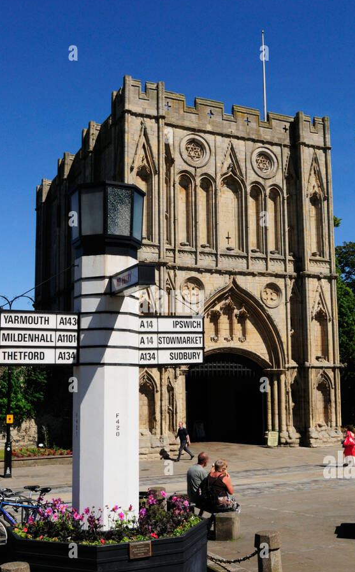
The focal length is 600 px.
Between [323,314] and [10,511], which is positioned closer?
[10,511]

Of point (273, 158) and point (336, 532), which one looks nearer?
point (336, 532)

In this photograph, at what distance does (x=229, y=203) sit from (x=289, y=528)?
20274mm

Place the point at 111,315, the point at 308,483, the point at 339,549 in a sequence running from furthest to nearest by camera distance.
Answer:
the point at 308,483
the point at 339,549
the point at 111,315

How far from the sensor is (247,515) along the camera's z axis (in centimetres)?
1246

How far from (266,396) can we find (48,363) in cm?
2317

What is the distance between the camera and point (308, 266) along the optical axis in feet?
99.6

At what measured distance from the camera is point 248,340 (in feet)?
95.2

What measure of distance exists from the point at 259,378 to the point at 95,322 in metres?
23.2

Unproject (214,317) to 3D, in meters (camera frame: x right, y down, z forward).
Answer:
(1.75, 1.48, 28.48)

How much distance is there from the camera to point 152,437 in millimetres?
24642

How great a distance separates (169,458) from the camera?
77.5 ft

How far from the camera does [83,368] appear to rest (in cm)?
768

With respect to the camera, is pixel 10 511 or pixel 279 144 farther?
pixel 279 144

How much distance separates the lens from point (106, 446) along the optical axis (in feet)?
24.4

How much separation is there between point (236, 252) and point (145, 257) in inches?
205

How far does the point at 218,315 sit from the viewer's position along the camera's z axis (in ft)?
93.7

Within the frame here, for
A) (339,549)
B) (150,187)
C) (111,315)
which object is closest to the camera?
(111,315)

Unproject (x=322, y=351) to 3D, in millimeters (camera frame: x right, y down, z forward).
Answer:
(7251, 3261, 30104)

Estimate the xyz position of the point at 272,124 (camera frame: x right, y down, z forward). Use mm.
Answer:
(4791, -8106, 31185)

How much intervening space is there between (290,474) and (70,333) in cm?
1405

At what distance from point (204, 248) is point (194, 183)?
3033 millimetres

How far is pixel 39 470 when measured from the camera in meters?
20.8
